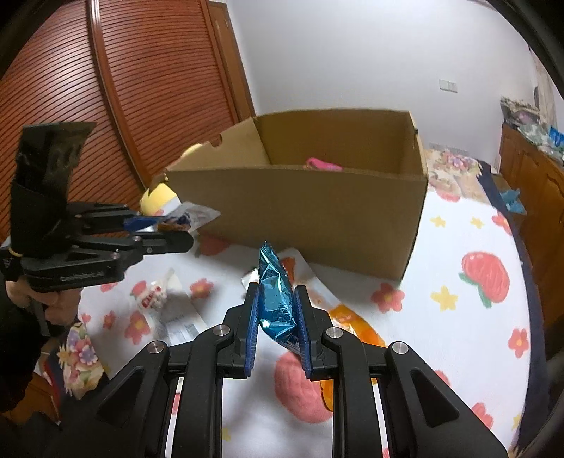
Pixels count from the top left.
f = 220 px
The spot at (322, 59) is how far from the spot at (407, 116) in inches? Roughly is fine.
Roughly 72 inches.
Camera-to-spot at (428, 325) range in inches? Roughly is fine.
Roughly 6 inches.
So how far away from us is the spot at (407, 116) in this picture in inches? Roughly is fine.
Roughly 10 inches.
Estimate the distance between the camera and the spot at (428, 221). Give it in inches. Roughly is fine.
Roughly 10 inches.
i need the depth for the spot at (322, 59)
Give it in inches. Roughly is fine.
Roughly 57 inches.
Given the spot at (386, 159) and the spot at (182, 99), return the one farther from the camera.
The spot at (182, 99).
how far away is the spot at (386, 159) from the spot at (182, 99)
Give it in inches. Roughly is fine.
Roughly 40 inches.
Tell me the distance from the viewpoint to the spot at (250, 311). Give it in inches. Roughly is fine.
Roughly 4 inches.
